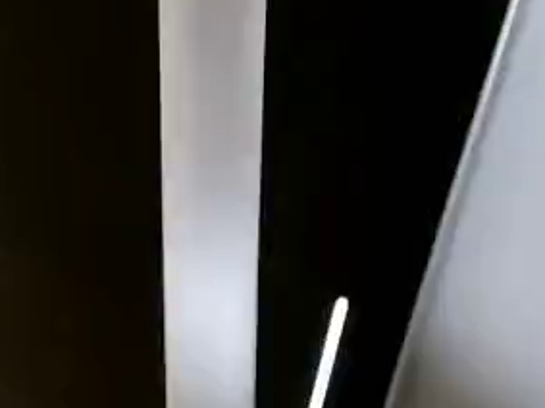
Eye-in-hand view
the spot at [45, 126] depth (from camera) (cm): 12.0
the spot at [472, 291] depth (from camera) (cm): 9.0
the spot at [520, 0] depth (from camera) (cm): 7.8
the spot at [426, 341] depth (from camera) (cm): 9.5
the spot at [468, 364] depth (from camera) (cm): 9.3
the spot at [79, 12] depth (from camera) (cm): 10.8
